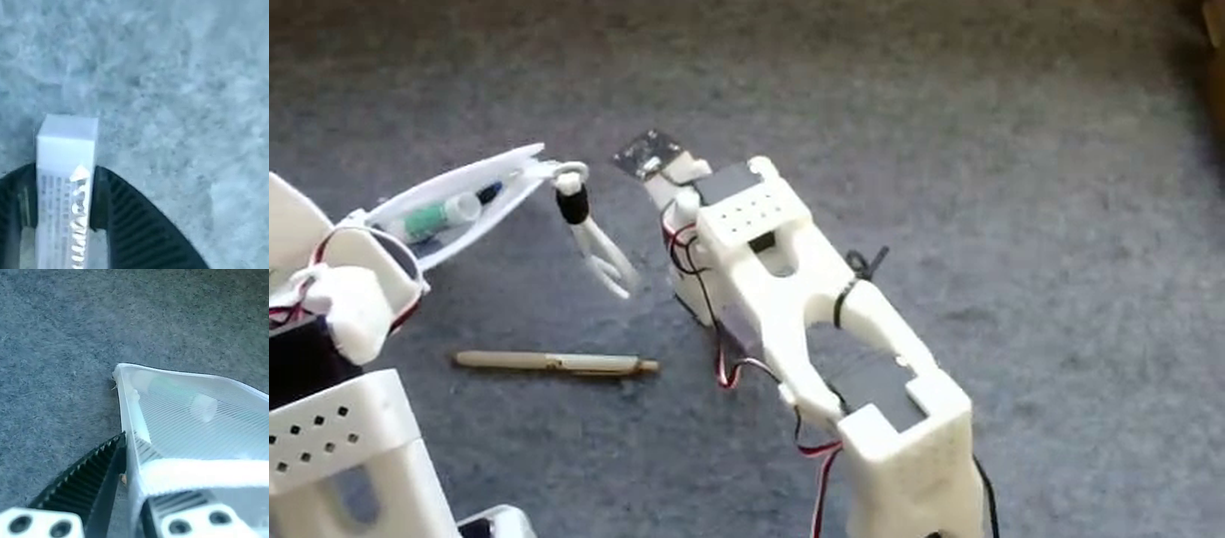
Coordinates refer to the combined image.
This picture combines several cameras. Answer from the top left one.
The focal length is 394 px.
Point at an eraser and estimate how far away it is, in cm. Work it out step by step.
Location: (63, 231)
Edges: (38, 209), (90, 213)
Apparent span = sqrt((90 - 38)^2 + (213 - 209)^2) = 52 px
Physical span ≈ 1.5 cm
Distance from the camera = focal length * physical span / apparent span = 394 * 1.5 / 52 = 11.4 cm
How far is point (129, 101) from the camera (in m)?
0.123
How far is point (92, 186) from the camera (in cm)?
11.8
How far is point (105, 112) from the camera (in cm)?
12.5
